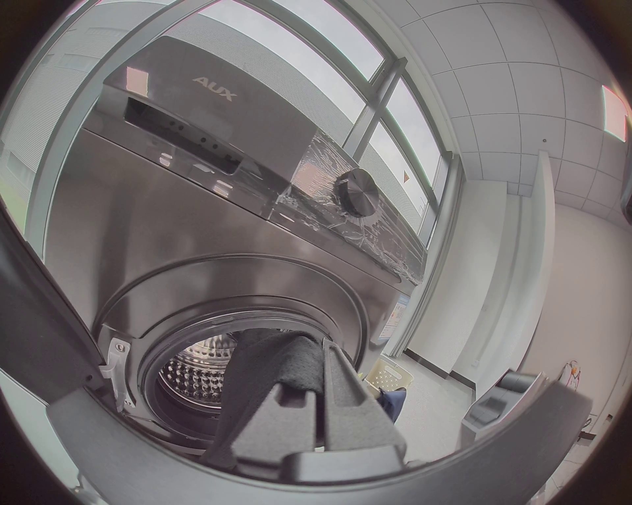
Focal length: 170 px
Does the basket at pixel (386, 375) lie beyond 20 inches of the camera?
yes
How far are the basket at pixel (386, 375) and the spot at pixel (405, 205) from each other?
roughly 58.1 inches
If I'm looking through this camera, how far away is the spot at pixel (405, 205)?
roughly 61.2 inches
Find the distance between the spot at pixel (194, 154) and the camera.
roughly 4.3 inches
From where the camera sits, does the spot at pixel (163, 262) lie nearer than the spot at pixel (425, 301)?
yes
